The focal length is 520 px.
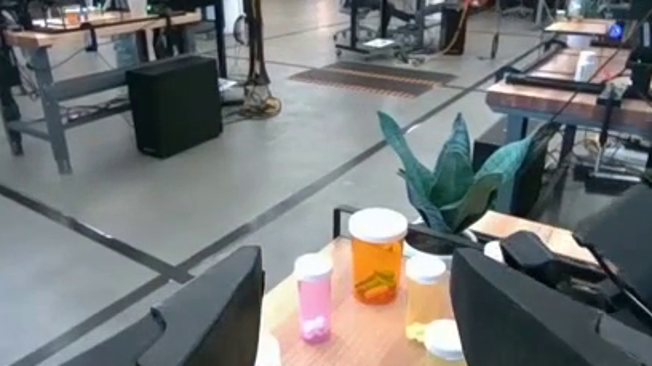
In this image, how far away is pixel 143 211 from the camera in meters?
2.74

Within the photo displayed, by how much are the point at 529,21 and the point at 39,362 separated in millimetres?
5904

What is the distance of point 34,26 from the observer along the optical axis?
10.184 ft

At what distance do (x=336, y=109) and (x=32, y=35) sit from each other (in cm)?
230.3

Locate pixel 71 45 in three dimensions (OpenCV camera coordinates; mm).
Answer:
(-1540, -831, 3092)

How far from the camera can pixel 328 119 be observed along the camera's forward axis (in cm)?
415.6

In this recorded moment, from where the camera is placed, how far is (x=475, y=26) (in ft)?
19.79

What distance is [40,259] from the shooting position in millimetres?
2309

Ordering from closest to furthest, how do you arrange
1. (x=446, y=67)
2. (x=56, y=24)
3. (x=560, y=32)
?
(x=560, y=32) → (x=56, y=24) → (x=446, y=67)

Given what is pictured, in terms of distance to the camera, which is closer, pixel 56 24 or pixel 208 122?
pixel 56 24

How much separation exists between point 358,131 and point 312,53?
2349mm

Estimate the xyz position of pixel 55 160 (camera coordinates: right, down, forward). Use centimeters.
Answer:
(-179.5, -14.8, 339.3)

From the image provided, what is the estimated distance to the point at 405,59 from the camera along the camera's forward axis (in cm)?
581.3

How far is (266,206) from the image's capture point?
9.186 feet

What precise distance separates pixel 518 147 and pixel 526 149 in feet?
0.04

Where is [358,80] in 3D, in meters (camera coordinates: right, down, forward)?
(0.328, -1.027, 5.210)

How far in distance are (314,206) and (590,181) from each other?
139.9cm

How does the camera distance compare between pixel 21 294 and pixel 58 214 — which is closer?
pixel 21 294

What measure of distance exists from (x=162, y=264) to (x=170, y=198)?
671 millimetres

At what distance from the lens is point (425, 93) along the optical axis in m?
4.81

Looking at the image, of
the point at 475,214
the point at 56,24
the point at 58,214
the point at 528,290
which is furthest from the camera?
the point at 56,24

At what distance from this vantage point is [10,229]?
2.55m

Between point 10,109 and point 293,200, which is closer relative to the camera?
point 293,200
